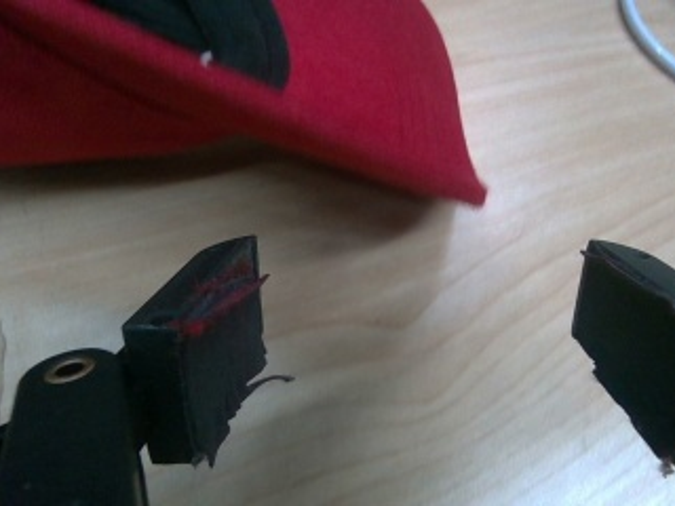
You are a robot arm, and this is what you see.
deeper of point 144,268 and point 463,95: point 463,95
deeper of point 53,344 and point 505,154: point 505,154
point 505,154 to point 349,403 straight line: 0.119 m
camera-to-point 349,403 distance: 0.138 m
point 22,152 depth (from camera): 0.149 m
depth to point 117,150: 0.156 m
